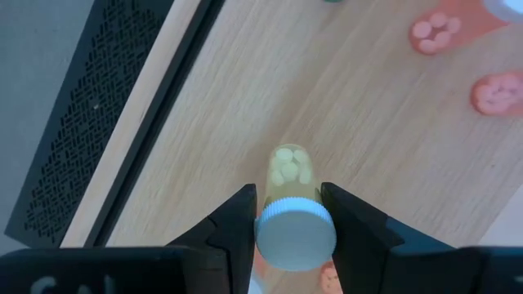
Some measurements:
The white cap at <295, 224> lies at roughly 7.8 centimeters from the camera.
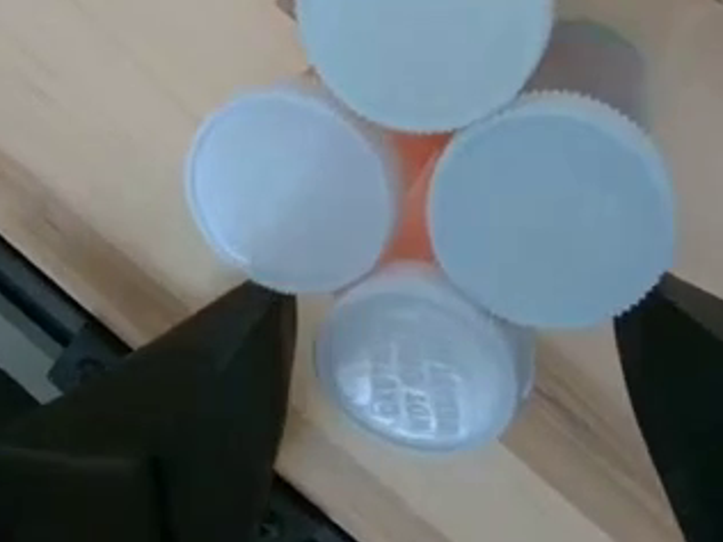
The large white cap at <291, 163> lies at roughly 8.9 centimeters from the camera.
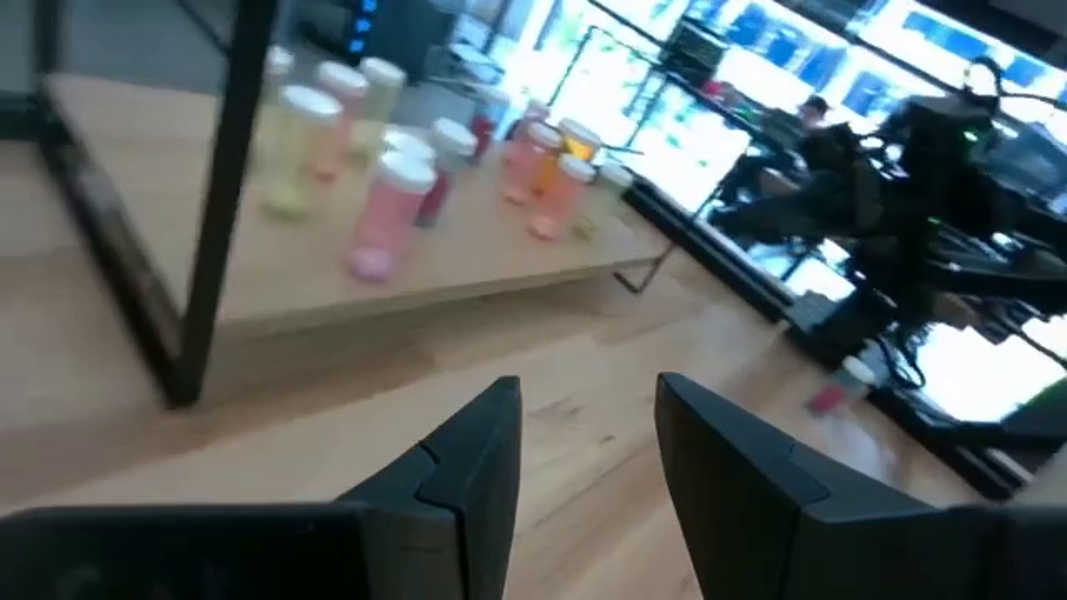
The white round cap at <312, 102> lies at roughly 25.9 centimeters from the camera.
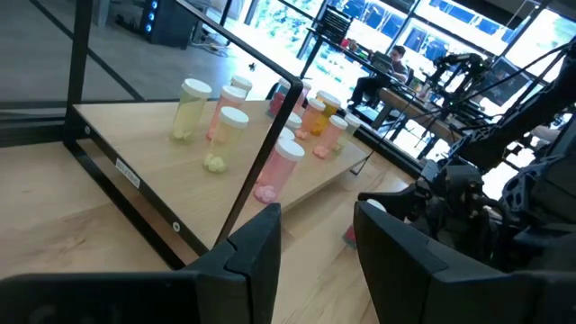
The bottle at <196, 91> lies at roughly 28.1 centimeters from the camera.
